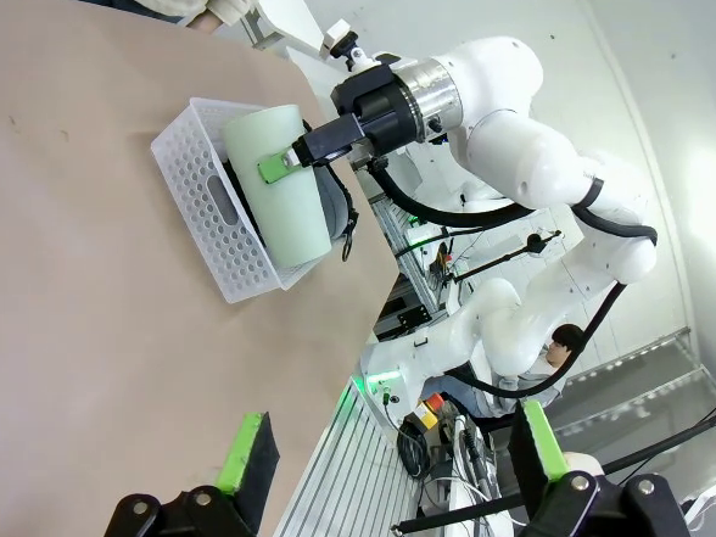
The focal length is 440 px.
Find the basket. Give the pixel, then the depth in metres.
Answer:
(202, 196), 0.416 metres

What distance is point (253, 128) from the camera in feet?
1.354

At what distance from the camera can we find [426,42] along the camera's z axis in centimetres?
268.5

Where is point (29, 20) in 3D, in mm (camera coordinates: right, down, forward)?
(-319, -246, 293)

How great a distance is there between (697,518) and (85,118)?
1626 mm

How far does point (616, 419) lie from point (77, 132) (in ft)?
11.888

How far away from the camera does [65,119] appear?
1.045ft

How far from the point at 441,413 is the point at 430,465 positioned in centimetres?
17.1

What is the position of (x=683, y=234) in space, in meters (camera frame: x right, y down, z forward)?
(2.418, -0.273, 2.651)

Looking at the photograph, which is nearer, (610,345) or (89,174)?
(89,174)

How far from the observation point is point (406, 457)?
1.007 meters

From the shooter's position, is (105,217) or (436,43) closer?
(105,217)

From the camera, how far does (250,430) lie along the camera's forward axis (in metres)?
0.122

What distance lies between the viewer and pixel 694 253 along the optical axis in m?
2.570

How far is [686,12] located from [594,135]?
51.61 inches

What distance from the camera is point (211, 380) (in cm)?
38.2

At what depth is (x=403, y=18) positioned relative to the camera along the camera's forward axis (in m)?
2.644

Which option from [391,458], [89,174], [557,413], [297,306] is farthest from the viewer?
[557,413]
